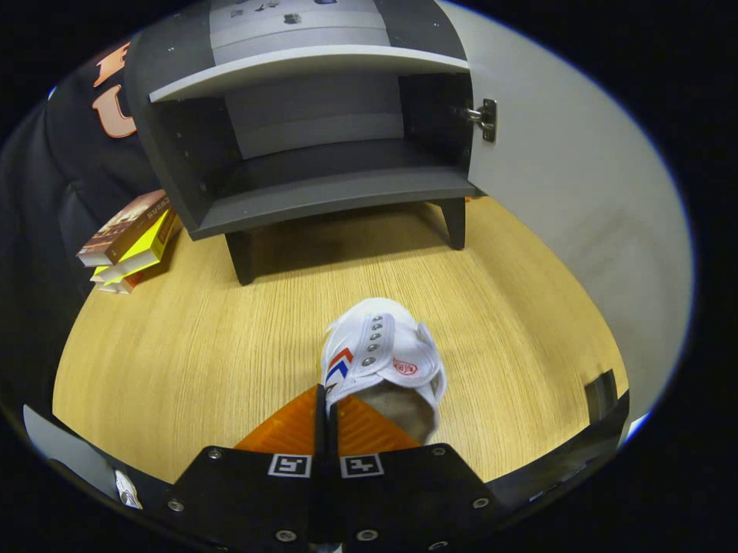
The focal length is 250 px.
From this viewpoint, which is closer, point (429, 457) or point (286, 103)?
point (429, 457)

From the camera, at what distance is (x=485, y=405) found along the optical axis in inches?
7.88

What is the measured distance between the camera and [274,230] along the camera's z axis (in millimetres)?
411

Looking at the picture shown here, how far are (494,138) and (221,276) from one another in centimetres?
41.3

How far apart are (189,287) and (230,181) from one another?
203 millimetres

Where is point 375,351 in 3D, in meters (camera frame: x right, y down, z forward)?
(0.005, 0.052, 0.147)

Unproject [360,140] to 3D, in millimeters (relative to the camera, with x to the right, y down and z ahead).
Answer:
(-4, -324, 451)

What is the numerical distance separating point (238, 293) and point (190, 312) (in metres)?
0.08

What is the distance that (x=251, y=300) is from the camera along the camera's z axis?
0.30 m

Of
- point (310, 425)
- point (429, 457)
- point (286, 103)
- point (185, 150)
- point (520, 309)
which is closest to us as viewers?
point (429, 457)

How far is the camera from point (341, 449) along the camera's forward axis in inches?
2.98

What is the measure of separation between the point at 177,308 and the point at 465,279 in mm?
409

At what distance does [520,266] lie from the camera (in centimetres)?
34.0

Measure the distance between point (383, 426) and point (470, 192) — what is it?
0.946ft

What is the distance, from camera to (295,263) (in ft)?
1.14

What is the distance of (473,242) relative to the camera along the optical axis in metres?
0.38

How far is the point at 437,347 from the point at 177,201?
0.32 metres

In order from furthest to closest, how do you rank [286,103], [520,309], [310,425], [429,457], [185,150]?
1. [286,103]
2. [520,309]
3. [185,150]
4. [310,425]
5. [429,457]

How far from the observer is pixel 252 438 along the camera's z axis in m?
0.07

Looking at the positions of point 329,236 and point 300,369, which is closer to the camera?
point 300,369

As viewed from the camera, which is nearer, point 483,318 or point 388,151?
point 483,318

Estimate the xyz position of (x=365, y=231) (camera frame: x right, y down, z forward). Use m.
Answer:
(-0.004, -0.083, 0.399)

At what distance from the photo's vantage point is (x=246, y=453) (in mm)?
58
